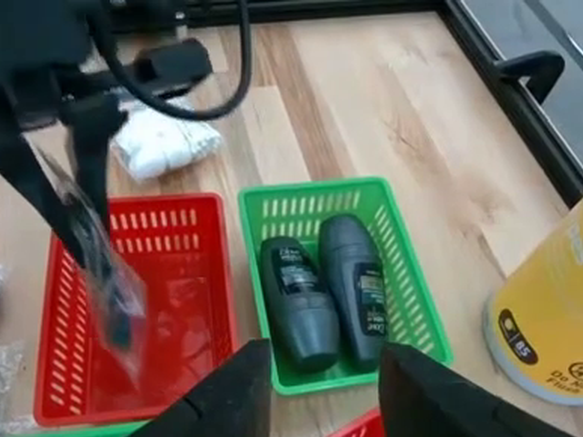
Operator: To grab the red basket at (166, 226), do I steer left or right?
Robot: Left.
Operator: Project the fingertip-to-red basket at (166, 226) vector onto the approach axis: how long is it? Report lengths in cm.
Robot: 25.4 cm.
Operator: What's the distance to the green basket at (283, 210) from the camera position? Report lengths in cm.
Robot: 36.9 cm.
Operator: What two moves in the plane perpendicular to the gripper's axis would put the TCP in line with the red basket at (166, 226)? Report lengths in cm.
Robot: 9.4 cm to the left / 3.9 cm down.
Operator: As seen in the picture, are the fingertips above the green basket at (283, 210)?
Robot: No.
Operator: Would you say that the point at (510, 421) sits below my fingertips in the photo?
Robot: Yes.
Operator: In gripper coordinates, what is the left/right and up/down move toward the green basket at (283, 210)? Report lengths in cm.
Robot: 0.7 cm to the left / 2.9 cm down.
